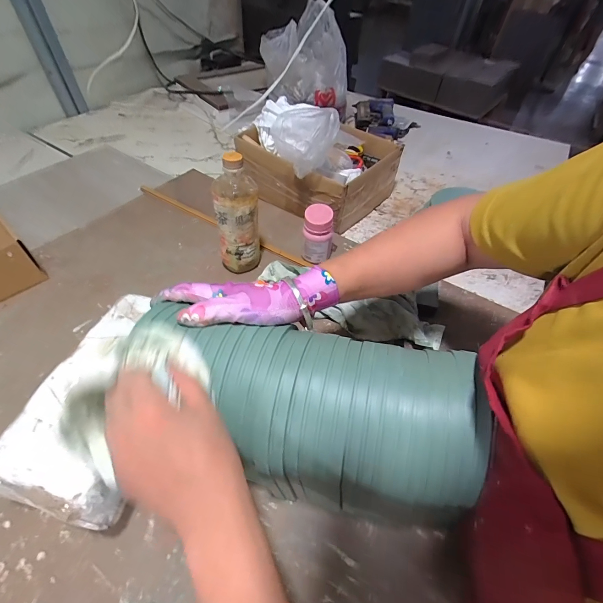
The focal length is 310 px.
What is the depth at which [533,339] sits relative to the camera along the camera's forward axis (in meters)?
0.232

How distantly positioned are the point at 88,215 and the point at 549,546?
0.886 m

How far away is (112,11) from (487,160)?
1.238 m

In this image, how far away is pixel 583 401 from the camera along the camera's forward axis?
0.591ft

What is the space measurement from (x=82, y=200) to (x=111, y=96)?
22.44 inches

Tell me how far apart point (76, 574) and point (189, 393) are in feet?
0.822

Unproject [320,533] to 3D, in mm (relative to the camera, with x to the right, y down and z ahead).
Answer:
(21, 252, 339)

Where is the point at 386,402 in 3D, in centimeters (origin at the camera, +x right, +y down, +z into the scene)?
(7.9, 9.3, 28.7)

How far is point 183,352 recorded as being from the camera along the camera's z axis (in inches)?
10.54

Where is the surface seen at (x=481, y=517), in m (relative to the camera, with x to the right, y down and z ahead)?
(0.138, 0.165, 0.238)

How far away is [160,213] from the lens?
0.688 metres

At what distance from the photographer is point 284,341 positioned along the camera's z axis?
304mm

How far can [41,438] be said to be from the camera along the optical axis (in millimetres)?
288

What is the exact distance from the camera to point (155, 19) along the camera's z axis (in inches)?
44.05

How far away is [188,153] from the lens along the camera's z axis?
92.2 centimetres

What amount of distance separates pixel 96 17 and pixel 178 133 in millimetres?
410

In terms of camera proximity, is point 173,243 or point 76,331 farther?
point 173,243

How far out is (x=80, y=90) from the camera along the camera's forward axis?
1.013 meters

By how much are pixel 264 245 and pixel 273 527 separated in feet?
1.517

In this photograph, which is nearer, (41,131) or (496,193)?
(496,193)

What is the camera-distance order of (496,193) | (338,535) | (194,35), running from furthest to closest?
(194,35) → (338,535) → (496,193)

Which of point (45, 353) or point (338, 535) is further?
point (45, 353)

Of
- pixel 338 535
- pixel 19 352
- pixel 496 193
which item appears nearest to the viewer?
pixel 496 193
